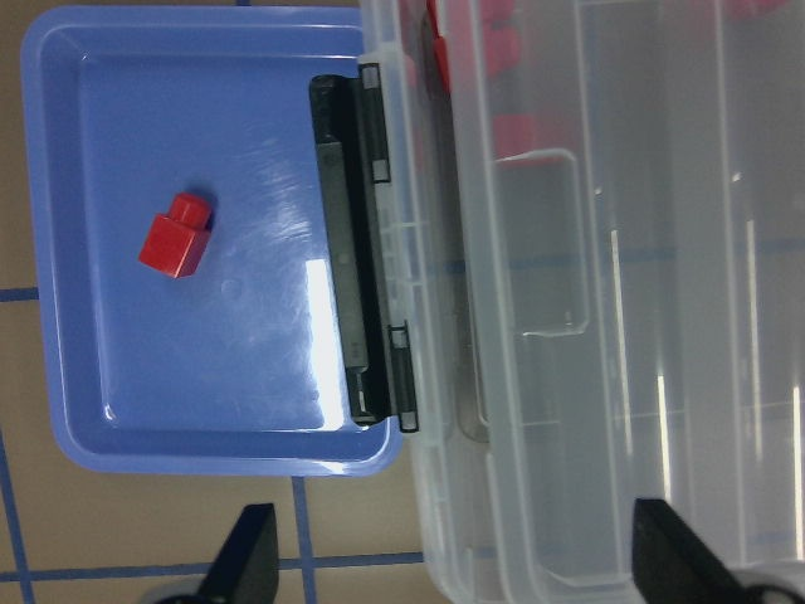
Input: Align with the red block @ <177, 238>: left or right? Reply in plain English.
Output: Compared with the jaws, the red block @ <177, 238> is off to the left.
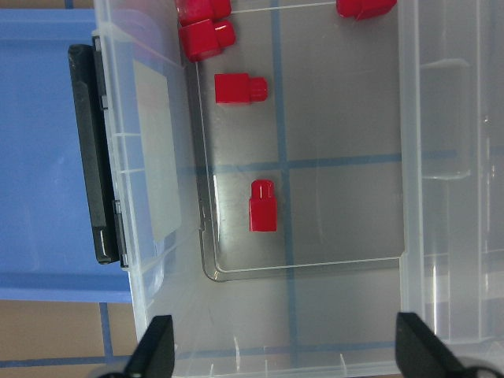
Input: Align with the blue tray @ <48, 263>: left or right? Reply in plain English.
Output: Compared with the jaws, the blue tray is off to the left.
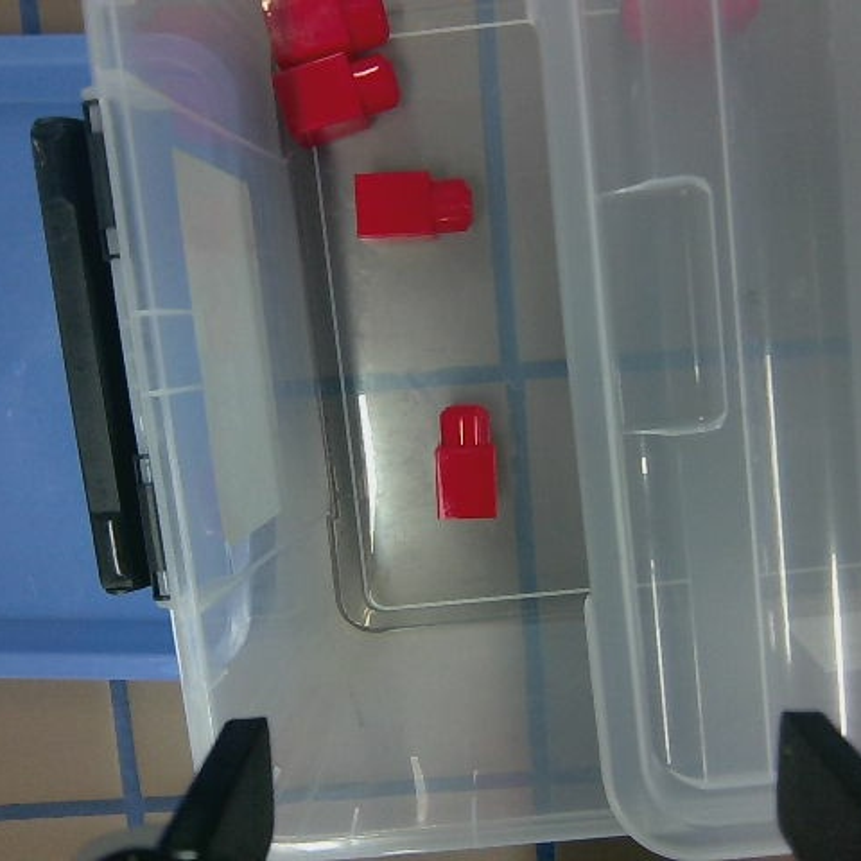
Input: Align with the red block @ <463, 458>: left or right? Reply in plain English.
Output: Compared with the jaws, the red block @ <463, 458> is off to the left.
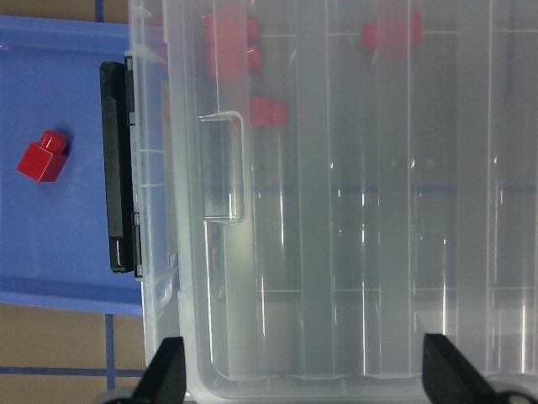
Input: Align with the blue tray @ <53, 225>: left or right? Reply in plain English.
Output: Compared with the jaws, the blue tray is off to the left.
